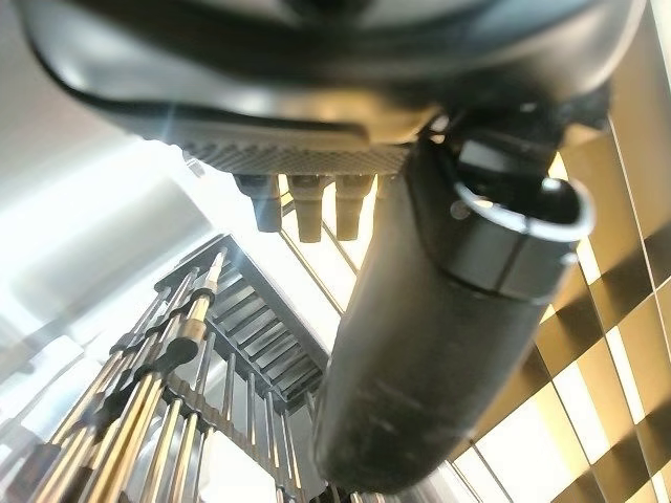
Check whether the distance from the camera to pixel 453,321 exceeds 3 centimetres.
Yes.
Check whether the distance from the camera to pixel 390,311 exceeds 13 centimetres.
No.
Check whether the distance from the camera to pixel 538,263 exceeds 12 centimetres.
No.
